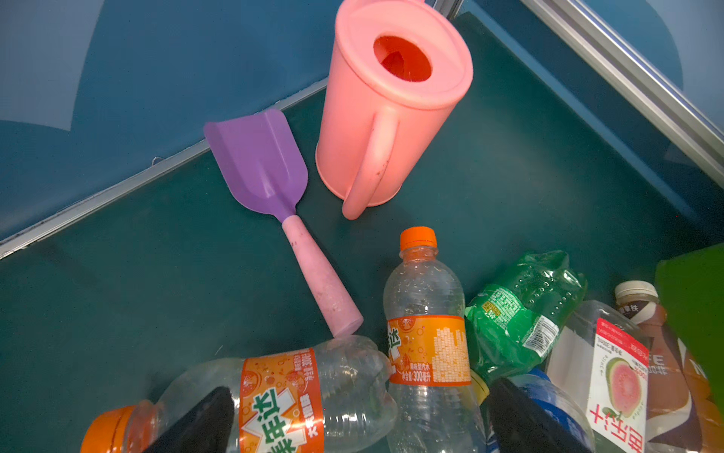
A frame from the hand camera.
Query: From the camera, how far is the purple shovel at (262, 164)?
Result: Depth: 23.0 cm.
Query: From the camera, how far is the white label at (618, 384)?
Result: Depth: 20.8 cm.
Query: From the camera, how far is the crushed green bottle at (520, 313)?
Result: Depth: 22.2 cm.
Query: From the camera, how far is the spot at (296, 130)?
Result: Depth: 26.2 cm.
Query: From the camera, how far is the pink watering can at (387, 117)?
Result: Depth: 15.4 cm.
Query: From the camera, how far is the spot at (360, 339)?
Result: Depth: 17.8 cm.
